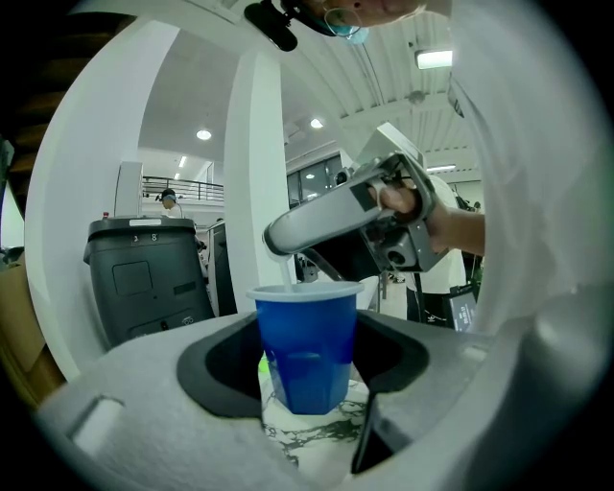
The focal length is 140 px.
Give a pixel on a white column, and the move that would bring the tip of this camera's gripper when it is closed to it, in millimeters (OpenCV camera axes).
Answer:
(259,182), offset (-193, -289, 401)

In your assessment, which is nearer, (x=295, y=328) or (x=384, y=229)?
(x=295, y=328)

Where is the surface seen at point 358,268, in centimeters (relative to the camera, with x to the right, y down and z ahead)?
(5.3, 2.5, 14.7)

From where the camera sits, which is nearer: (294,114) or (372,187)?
(372,187)

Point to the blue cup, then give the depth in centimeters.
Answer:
(308,344), 6.2 centimeters

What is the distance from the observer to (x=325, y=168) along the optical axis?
14.213ft

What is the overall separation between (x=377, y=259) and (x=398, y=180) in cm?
8.2

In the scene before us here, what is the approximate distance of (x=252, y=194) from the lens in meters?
0.490

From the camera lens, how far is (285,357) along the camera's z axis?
0.209 feet

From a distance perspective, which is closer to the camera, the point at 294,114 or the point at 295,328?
the point at 295,328

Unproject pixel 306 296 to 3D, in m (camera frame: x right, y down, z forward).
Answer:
(-0.001, 0.023, 0.061)

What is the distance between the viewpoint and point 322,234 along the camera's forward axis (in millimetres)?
88

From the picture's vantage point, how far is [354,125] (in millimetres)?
1644

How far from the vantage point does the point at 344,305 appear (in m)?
0.068

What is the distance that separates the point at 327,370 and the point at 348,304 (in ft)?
0.129

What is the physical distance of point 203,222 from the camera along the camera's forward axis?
3.794m

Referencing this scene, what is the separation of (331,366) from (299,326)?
0.107 feet

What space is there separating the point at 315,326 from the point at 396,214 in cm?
12.2

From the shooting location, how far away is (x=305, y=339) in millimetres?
62
